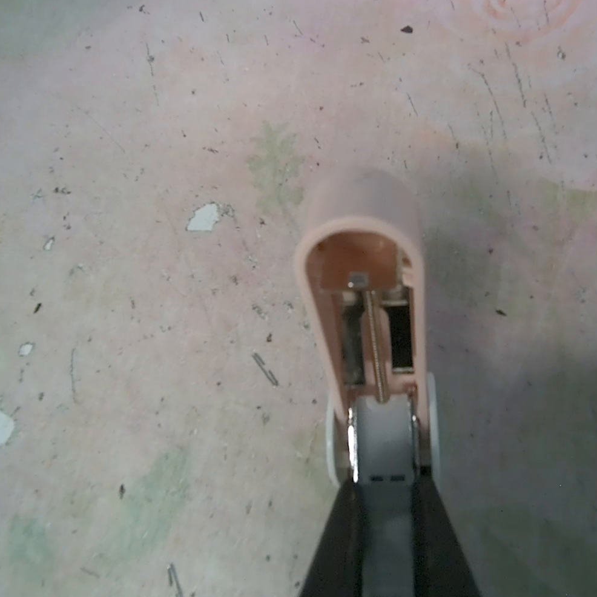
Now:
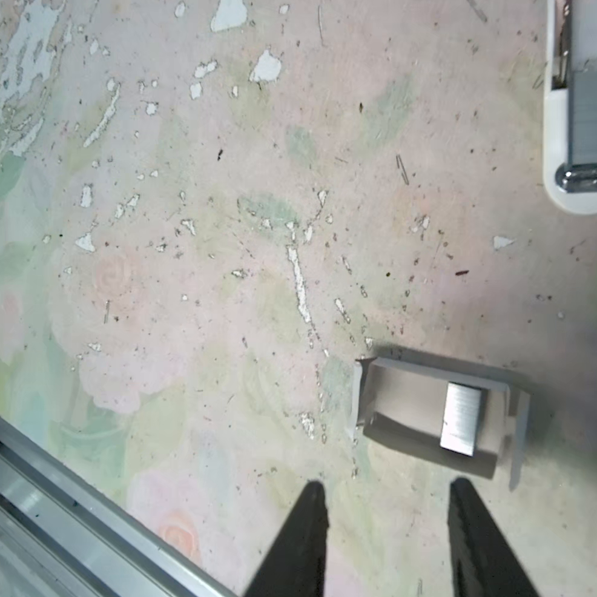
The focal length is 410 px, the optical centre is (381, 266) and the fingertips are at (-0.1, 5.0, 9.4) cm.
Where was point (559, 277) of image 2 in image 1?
out of view
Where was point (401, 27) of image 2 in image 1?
[176, 385]
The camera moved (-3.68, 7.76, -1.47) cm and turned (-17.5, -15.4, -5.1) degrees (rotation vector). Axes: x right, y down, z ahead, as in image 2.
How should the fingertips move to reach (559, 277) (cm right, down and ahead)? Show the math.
Same point in image 1: out of view, so can't triangulate
Estimated depth ≈ 14.3 cm
Right of the camera = (x - centre x) · depth / focal length = (559 - 381) · 14.3 / 410 = 6.2 cm
Down from the camera = (y - centre y) · depth / focal length = (277 - 266) · 14.3 / 410 = 0.4 cm
From the fingertips = (right, down, depth) - fingertips = (6.2, 0.4, 14.3) - (-0.1, 5.0, 9.4) = (6.3, -4.6, 4.9) cm
Between the fingers? no
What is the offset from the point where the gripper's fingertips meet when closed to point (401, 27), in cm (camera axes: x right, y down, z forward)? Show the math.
Same point in image 1: (176, 385)
Lens distortion: small, but non-square pixels can throw off triangulation
Estimated depth ≈ 16.4 cm
Right of the camera ≈ 0.8 cm
Down from the camera ≈ -9.0 cm
From the fingertips = (right, down, depth) - fingertips = (0.8, -9.0, 16.4) - (-0.1, 5.0, 9.4) = (0.9, -14.0, 7.0) cm
Between the fingers? no
